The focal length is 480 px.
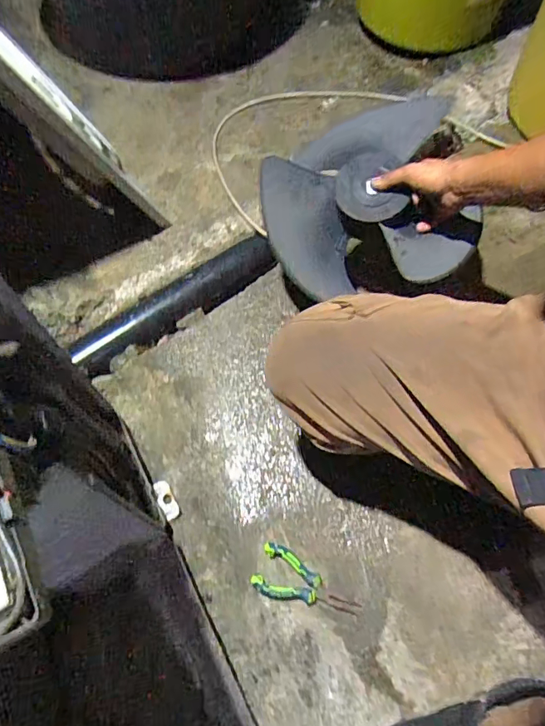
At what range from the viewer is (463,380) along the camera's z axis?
1.604ft

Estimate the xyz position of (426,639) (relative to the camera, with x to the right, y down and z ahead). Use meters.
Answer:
(0.218, 0.390, 0.682)

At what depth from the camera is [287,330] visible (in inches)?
22.83

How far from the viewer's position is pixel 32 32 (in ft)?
4.75

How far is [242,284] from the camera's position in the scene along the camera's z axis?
0.97 metres

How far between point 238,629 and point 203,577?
82 millimetres

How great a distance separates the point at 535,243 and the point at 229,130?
0.74m

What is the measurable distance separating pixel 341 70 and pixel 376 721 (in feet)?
4.84

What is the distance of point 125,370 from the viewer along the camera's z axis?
84.9 centimetres

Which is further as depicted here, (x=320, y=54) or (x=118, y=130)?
(x=320, y=54)

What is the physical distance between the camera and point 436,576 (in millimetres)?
718

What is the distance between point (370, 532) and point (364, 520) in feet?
0.06

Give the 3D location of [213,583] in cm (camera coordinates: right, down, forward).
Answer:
(-8.5, 31.6, 68.9)

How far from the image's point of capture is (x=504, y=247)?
100.7cm

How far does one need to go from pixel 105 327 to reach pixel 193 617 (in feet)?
1.75

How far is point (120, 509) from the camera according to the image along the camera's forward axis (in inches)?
24.91

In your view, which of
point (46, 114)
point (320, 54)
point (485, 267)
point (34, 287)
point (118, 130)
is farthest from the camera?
point (320, 54)

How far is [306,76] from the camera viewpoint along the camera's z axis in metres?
1.34

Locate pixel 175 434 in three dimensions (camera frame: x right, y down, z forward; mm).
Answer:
(-162, 120, 799)

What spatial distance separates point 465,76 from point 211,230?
0.77 meters

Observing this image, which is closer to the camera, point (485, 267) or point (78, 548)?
point (78, 548)

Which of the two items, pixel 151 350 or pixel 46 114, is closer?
pixel 46 114

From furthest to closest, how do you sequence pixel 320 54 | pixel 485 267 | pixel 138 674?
pixel 320 54 > pixel 485 267 > pixel 138 674
